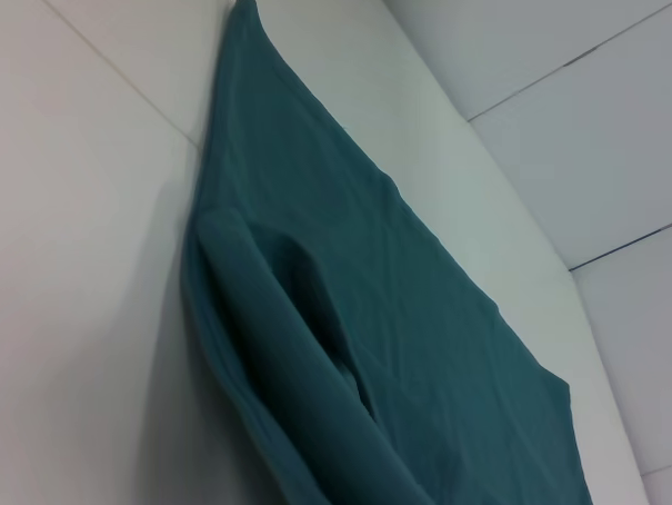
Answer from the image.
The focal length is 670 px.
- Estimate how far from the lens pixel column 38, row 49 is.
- 10.5 in or so.
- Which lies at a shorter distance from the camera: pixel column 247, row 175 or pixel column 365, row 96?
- Pixel column 247, row 175.
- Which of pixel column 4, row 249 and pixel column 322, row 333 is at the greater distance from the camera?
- Pixel column 322, row 333 sits farther back.
